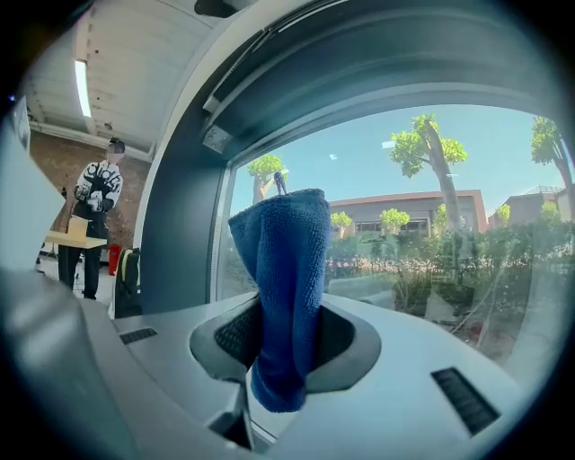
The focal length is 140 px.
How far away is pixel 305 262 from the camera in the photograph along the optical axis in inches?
2.83

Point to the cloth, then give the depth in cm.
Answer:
(285, 278), 7.3 cm

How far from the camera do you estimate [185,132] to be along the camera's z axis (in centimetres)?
17.7

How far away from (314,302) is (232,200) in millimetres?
236

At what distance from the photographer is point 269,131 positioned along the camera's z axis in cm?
18.2

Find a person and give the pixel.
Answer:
[93, 212]

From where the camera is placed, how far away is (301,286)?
0.07 meters

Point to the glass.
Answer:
(414, 216)

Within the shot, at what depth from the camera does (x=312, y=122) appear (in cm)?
15.3

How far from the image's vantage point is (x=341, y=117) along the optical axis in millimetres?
134

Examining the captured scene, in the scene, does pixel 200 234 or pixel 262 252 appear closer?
pixel 262 252

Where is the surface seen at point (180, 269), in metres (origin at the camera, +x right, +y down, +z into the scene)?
(-0.176, 0.067, 0.180)

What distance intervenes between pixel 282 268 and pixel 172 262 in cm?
20.6

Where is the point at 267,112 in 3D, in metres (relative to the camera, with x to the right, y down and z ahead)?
(-0.029, -0.160, 0.154)

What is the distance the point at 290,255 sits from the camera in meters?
0.08

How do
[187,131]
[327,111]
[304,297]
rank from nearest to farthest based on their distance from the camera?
[304,297], [327,111], [187,131]

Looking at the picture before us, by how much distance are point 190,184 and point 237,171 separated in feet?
0.31

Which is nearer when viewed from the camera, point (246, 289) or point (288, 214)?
point (288, 214)

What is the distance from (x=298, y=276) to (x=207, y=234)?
0.21m

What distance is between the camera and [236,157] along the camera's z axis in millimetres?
240
